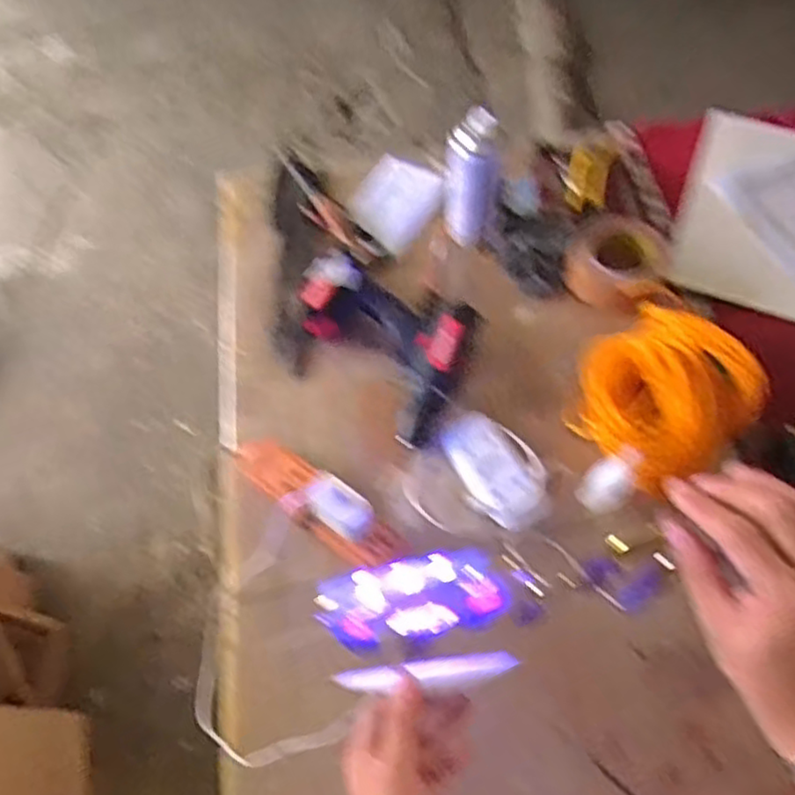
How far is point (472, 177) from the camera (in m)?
0.857
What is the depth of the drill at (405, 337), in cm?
83.7
